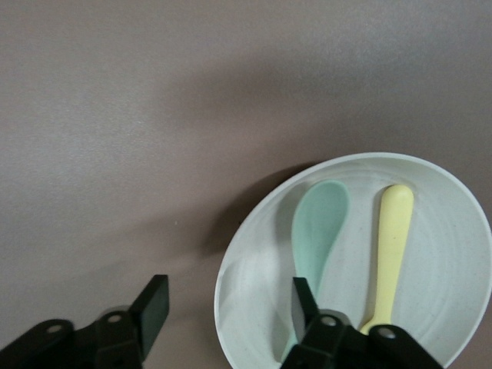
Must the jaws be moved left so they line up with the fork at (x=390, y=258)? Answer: no
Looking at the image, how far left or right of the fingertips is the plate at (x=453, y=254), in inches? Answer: right: 6.5 inches
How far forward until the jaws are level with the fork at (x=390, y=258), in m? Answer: 0.050 metres
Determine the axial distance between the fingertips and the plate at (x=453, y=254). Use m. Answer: 0.059 metres
